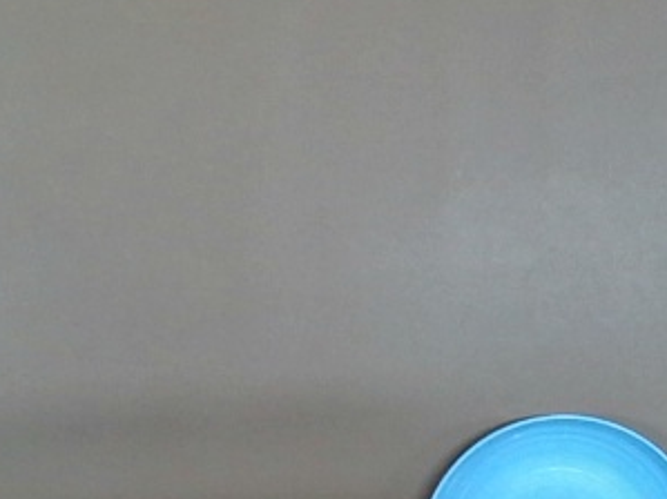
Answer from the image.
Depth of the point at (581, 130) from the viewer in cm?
approx. 60.0 cm
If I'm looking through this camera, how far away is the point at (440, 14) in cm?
approx. 61.7 cm
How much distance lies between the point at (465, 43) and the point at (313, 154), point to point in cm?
approx. 13.0 cm
